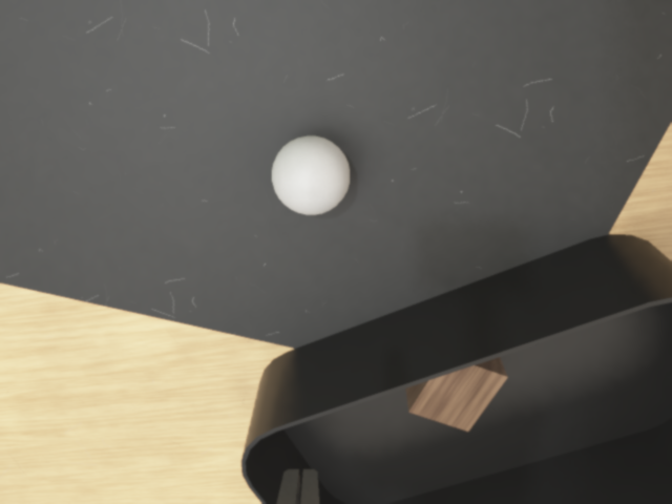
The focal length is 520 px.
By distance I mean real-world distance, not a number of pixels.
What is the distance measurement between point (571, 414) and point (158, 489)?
0.318 meters

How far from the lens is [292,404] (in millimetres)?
293

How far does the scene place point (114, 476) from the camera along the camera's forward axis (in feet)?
1.327

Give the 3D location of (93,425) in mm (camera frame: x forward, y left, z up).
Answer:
(380, 178, -128)

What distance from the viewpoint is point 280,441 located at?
0.360m

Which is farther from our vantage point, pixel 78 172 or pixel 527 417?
pixel 527 417

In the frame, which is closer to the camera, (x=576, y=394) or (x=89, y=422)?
(x=576, y=394)

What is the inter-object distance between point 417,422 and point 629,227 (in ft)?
0.613

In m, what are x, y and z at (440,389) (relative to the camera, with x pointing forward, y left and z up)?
(0.314, -0.064, -0.083)

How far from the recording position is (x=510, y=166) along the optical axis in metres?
0.279

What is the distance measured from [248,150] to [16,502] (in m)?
0.366

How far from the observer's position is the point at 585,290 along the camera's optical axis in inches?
10.39

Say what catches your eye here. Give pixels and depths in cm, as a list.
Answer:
- ball (311,175): 24.4 cm
- bin (537,425): 36.2 cm
- block (458,394): 31.6 cm

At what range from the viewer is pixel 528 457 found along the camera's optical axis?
0.377m

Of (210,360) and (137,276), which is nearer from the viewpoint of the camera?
(137,276)

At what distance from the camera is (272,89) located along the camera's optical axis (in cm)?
26.4

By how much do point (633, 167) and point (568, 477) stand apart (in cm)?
21.7

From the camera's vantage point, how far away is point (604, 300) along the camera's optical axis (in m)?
0.252
